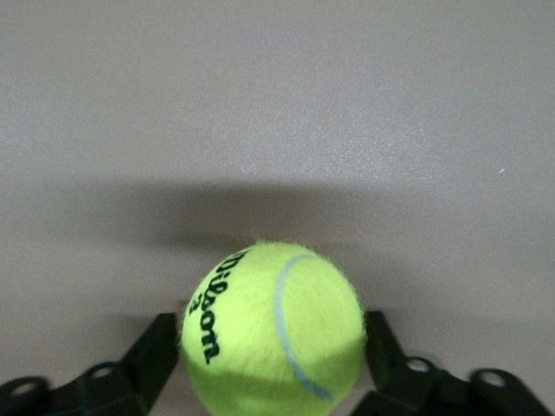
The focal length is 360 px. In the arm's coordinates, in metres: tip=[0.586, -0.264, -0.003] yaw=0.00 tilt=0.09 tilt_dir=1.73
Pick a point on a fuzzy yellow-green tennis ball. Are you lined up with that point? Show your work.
Fuzzy yellow-green tennis ball: pixel (272, 338)
Going straight down, the gripper lands at: (271, 326)
Offset right in the picture ≈ 0.005 m
Offset up in the picture ≈ 0.017 m (measured parallel to the ground, though from here the point appears below the landing spot)
Picture right, in the arm's axes = (cos(yaw), sin(yaw)) = (cos(0.00), sin(0.00)) = (1.000, 0.000)
Picture up, in the arm's axes = (-sin(yaw), cos(yaw)) = (0.000, 1.000)
Move = offset right * picture right + offset up * picture up = 0.005 * (1.000, 0.000) + 0.017 * (0.000, 1.000) = (0.005, 0.017) m
Goal = tip + move = (0.586, -0.264) + (0.005, 0.017) = (0.591, -0.247) m
Length of the move = sqrt(0.005^2 + 0.017^2) = 0.018 m
Lined up (within 0.02 m)? 0.018 < 0.02, so yes
